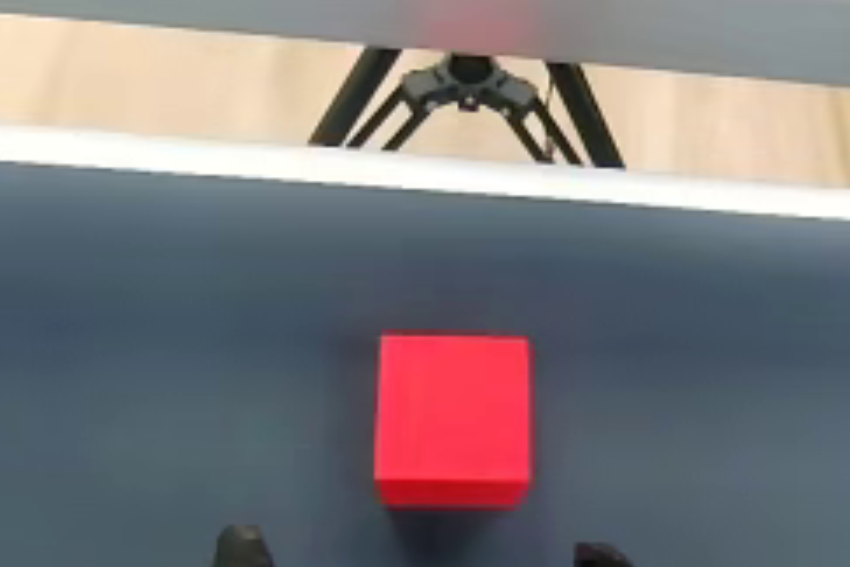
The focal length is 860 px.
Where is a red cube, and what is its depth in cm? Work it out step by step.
Pixel: (452, 446)
Edges: (379, 421), (529, 421)
Apparent size = 529 − 379 = 150 px
Actual size ≈ 3.0 cm
Distance from the camera = focal length × actual size ÷ apparent size = 860 × 3.0 ÷ 150 = 17.2 cm
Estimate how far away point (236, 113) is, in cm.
99.7
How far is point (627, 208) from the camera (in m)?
0.228
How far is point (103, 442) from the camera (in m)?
0.201
